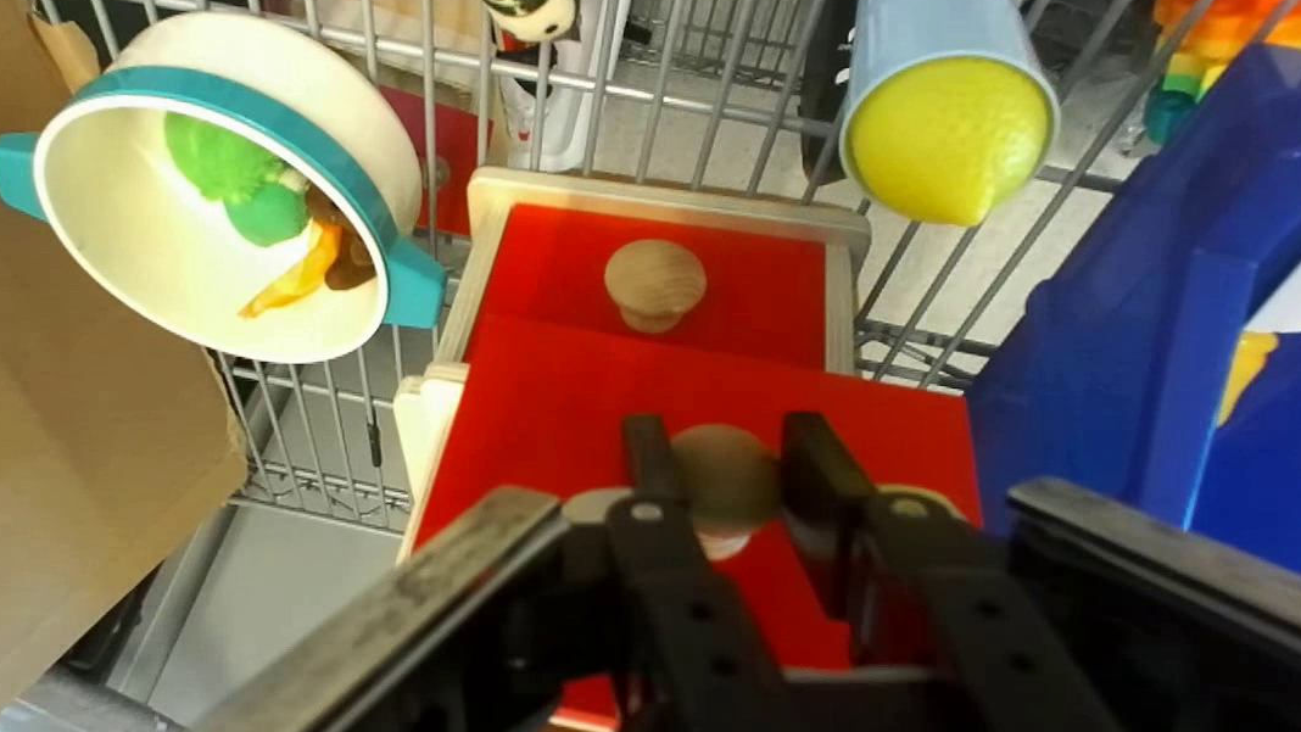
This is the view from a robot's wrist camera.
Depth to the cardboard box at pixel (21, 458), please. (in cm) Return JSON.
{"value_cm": 39.7}
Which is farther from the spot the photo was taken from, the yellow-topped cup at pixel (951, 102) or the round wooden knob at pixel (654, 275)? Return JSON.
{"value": "round wooden knob"}
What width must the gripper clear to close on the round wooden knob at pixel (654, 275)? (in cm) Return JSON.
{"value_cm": 3.1}
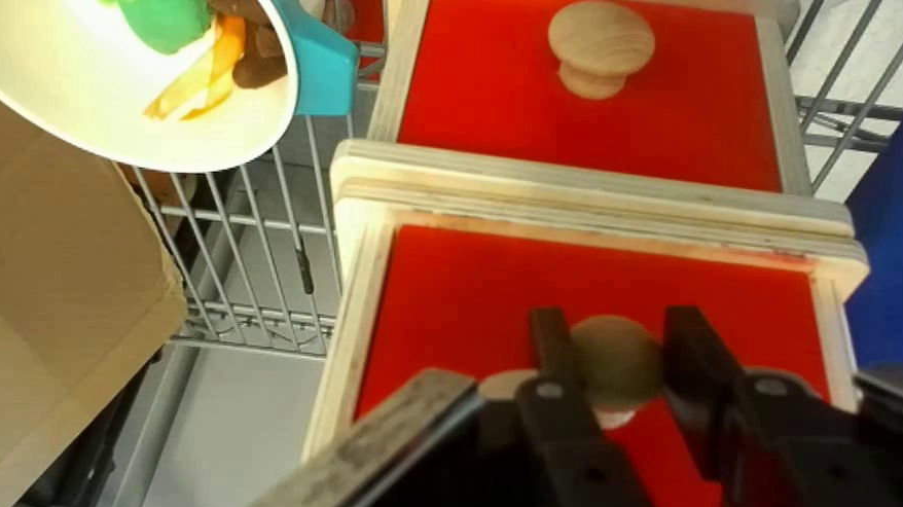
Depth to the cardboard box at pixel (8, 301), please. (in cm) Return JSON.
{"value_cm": 36.5}
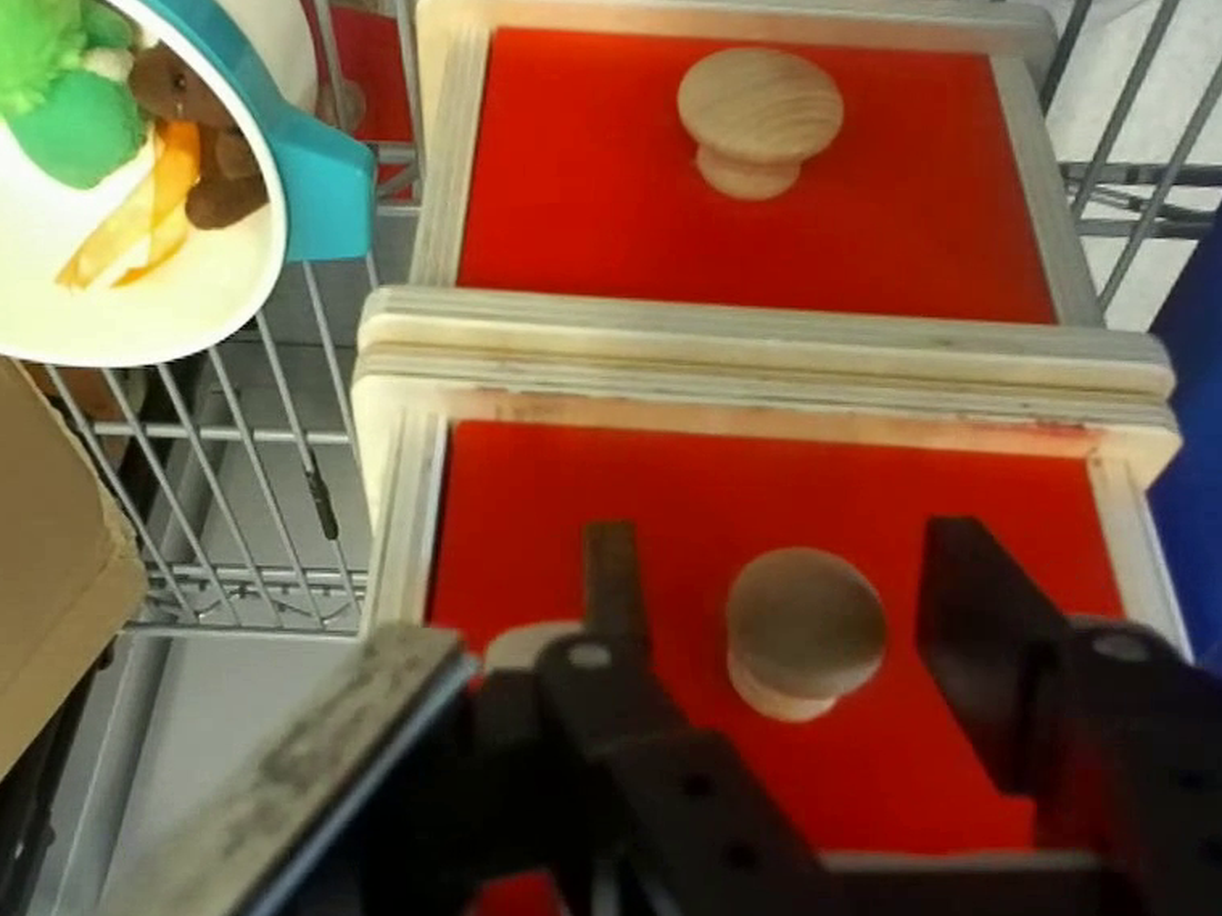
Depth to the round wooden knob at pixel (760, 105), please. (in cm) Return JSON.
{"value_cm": 23.2}
